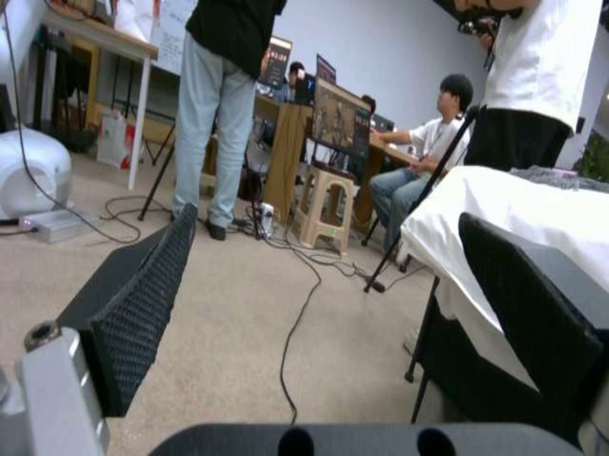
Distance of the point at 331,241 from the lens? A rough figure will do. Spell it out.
two hundred thirty-seven centimetres
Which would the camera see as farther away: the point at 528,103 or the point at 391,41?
the point at 391,41
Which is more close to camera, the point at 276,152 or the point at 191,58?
the point at 191,58
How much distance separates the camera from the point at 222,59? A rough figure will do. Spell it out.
one hundred fifty-four centimetres
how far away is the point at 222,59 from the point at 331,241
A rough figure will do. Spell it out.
one hundred twenty-five centimetres
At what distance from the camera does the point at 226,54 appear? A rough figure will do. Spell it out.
one hundred forty-nine centimetres
